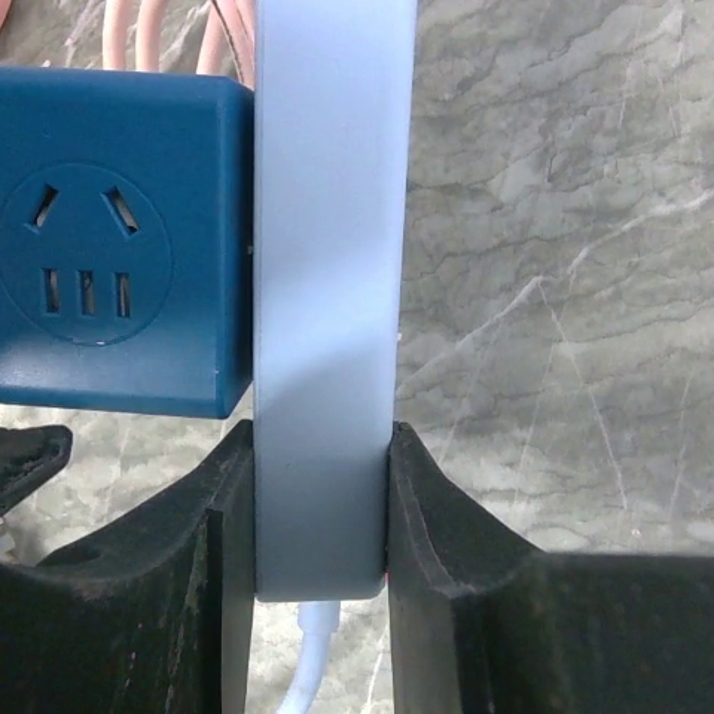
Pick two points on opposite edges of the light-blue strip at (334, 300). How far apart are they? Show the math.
Real size ≈ 2.6 cm
Endpoints: (255, 299), (400, 301)
Size in the image = √((400 − 255)² + (301 − 299)²) = 145 px
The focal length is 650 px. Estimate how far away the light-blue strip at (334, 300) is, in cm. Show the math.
Distance = focal length × real size ÷ size in the image = 650 × 2.6 ÷ 145 = 11.7 cm
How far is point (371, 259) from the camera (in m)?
0.113
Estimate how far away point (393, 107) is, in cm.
10.7
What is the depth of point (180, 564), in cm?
7.0
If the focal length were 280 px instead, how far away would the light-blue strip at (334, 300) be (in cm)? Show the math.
Distance = focal length × real size ÷ size in the image = 280 × 2.6 ÷ 145 = 5.0 cm
